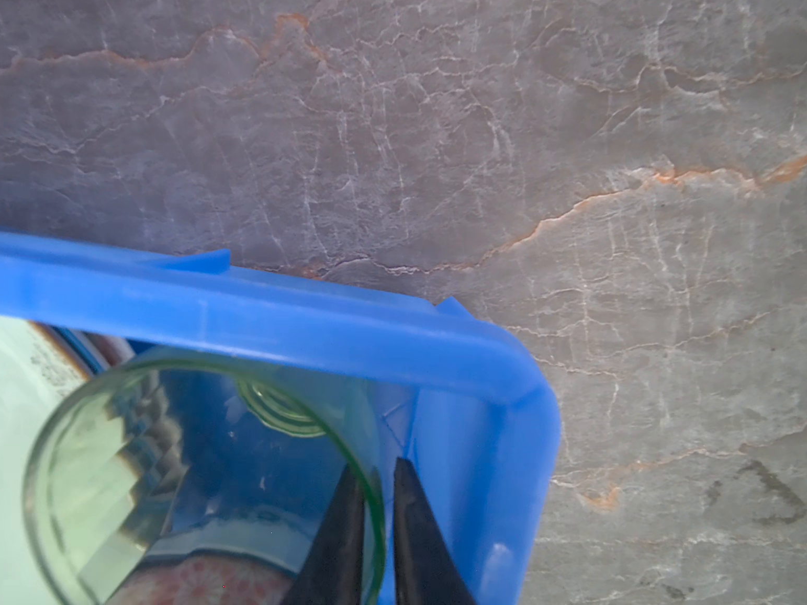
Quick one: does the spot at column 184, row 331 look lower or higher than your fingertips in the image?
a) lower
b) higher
b)
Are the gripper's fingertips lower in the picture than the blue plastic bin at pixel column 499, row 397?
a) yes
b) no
a)
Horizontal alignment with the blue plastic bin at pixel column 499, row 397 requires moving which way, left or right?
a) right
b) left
a)
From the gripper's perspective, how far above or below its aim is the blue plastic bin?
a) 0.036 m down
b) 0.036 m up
b)
